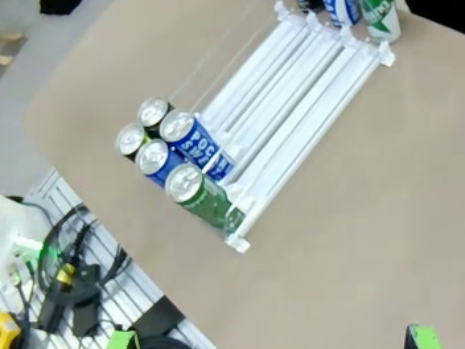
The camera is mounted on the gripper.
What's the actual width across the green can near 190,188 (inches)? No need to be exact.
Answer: Somewhere near 2 in.
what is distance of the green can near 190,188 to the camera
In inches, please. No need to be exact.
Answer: Around 23 in.
